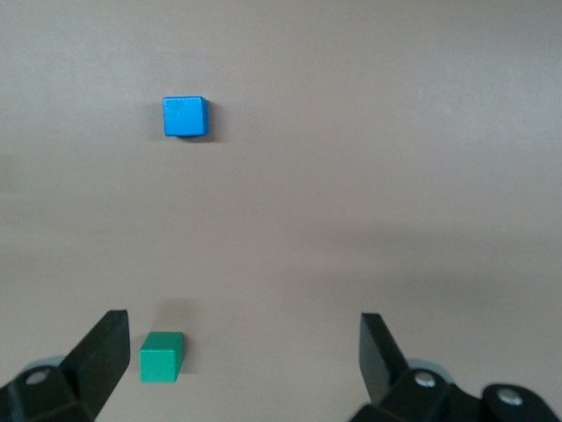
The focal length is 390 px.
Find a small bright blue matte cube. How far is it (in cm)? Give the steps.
Pixel: (185, 112)
Edge pixels: (164, 117), (208, 115)
Span in the image = √((208 − 164)² + (117 − 115)²) = 44 px
Real span ≈ 5.5 cm
Depth = focal length × real span ÷ span in the image = 390 × 5.5 ÷ 44 = 48.8 cm
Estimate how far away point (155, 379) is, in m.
0.537
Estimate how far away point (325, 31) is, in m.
0.537
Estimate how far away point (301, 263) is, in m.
0.574
